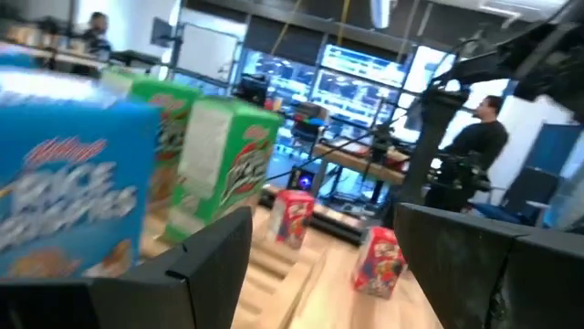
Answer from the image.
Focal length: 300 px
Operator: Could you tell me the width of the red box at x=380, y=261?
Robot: Around 83 millimetres
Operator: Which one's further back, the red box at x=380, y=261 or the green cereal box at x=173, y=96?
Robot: The red box
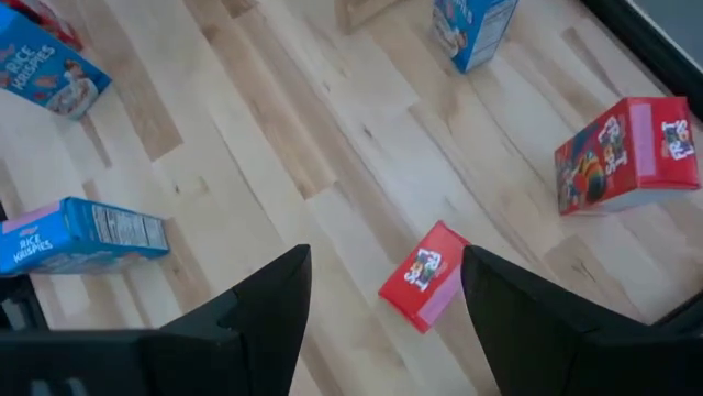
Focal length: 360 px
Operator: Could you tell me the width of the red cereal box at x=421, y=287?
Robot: Around 40 millimetres
